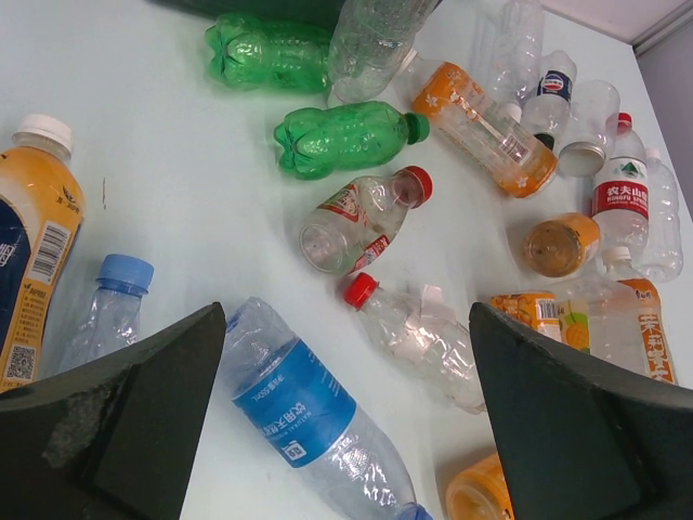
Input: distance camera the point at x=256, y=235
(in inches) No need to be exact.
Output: Maybe 14 in.
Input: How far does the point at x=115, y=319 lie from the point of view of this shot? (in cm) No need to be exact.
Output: About 27 cm from the camera.
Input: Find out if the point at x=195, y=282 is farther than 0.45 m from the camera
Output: No
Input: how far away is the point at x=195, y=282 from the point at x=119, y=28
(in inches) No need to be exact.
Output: It comes to 9 in.
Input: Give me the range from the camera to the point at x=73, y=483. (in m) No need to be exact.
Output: Roughly 0.07 m from the viewpoint.
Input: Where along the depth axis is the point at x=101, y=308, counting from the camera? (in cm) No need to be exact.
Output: That's 27 cm.
